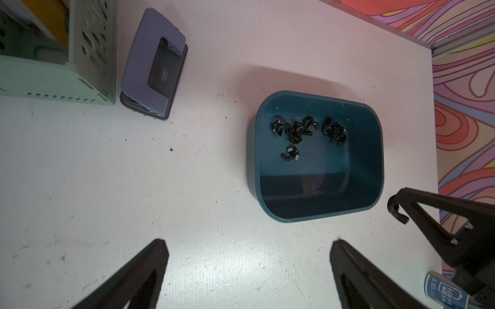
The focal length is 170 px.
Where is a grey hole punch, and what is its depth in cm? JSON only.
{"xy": [143, 92], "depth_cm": 18.9}
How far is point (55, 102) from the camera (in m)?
0.195
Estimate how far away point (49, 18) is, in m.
0.144
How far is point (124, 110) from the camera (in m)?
0.219
